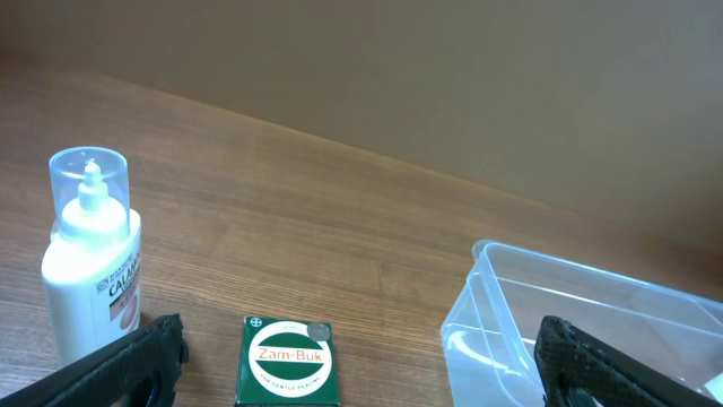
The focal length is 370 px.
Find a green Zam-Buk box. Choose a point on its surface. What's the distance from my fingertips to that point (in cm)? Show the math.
Where the fingertips would meet: pixel (359, 334), depth ≈ 9.5 cm
Green Zam-Buk box: pixel (287, 363), depth ≈ 23.8 cm
Forward = object depth − fingertip depth = 23.8 − 9.5 = 14.3 cm
Right of the fingertips ≈ -4.8 cm
Down from the fingertips ≈ 7.0 cm
Total distance = √(forward² + right² + down²) = √(14.3² + (-4.8)² + 7.0²) = 16.6 cm
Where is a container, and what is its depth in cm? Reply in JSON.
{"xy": [653, 321], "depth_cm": 34.5}
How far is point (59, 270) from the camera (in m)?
0.162
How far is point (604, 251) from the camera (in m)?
0.594
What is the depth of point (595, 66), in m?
0.542
